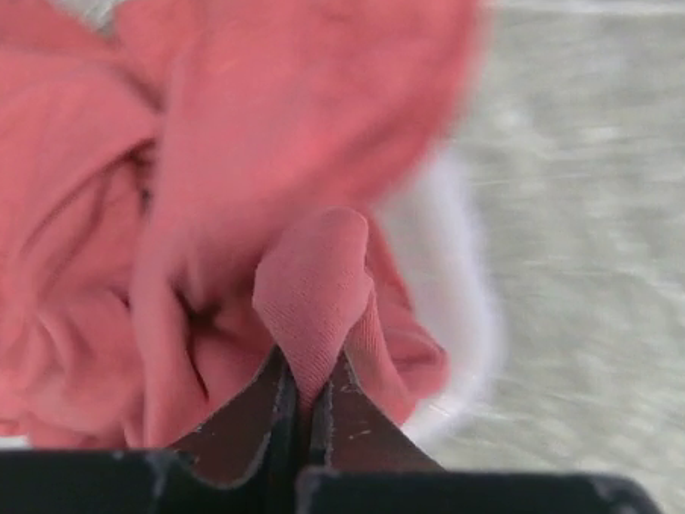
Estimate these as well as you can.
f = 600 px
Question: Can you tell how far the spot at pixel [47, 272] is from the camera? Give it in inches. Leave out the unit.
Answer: 8.2

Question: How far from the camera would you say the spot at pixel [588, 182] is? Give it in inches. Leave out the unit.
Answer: 13.8

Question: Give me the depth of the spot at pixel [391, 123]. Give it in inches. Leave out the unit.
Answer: 9.2

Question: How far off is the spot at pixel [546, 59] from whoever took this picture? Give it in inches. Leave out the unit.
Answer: 13.2

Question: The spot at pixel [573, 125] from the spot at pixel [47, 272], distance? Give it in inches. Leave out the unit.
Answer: 11.2

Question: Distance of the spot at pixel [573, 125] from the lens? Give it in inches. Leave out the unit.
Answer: 13.6

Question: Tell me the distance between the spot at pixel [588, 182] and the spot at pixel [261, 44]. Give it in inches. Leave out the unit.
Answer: 8.7

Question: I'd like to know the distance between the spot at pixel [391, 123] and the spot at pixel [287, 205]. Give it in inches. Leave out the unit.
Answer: 2.2

